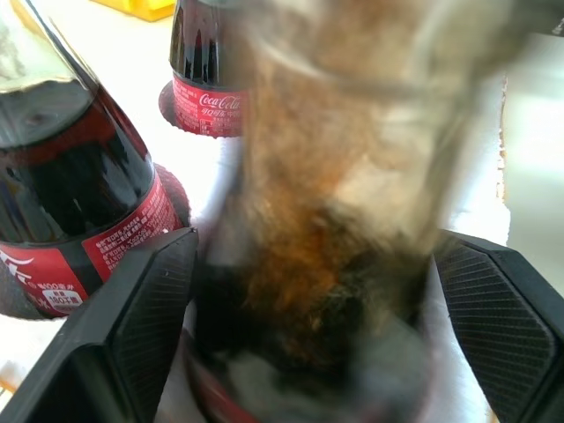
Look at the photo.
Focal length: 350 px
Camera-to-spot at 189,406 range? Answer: 0.087 metres
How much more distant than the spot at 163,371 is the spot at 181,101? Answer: 0.076 metres
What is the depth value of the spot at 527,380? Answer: 0.062 metres
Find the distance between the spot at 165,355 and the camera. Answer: 0.075 metres
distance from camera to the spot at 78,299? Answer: 0.094 metres
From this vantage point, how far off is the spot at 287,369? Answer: 0.085 metres
